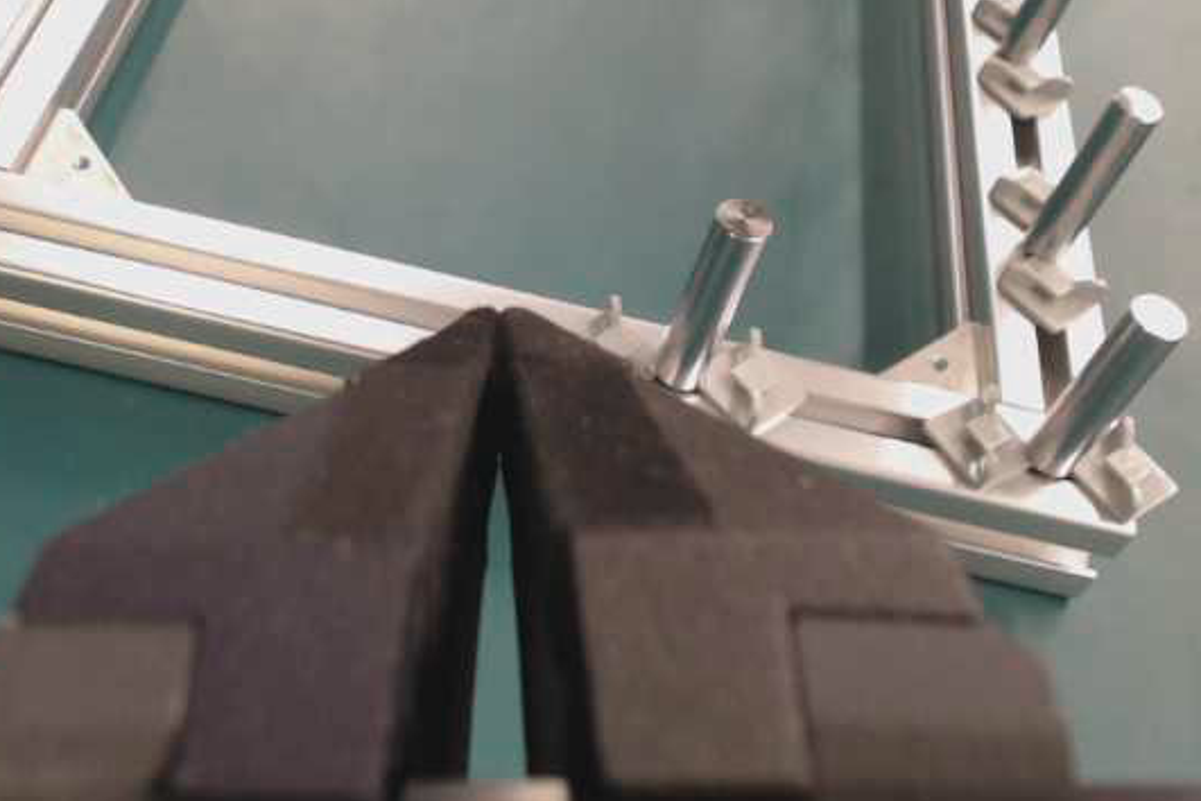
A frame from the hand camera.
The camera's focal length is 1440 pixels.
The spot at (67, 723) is 8.8 inches above the table.
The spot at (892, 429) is 0.9 inches above the table.
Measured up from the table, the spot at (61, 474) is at 0.0 inches.
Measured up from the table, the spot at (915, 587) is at 8.9 inches.
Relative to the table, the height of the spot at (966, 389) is 0.9 inches.
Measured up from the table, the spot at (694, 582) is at 8.9 inches.
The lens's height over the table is 11.1 inches.
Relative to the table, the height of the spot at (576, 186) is 0.0 inches.
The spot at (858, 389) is 1.1 inches above the table.
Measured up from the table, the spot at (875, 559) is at 8.9 inches.
